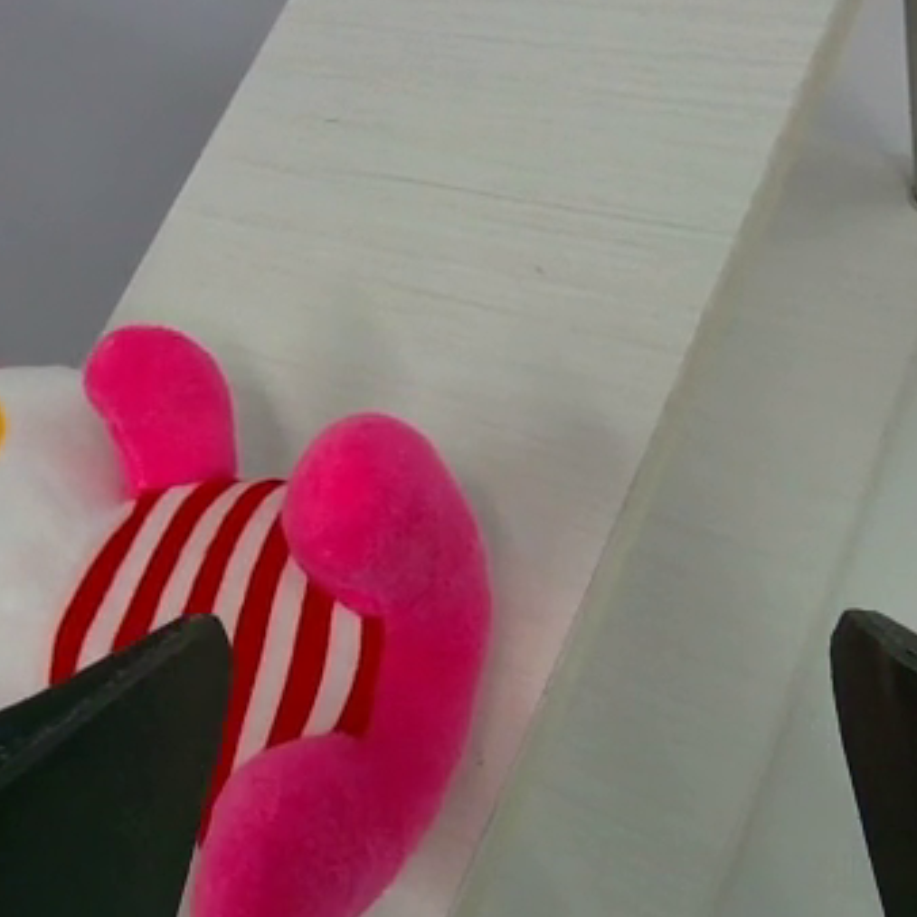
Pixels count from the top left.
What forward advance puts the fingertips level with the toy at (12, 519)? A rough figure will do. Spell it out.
six centimetres
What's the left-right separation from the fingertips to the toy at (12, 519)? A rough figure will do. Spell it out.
left: eleven centimetres
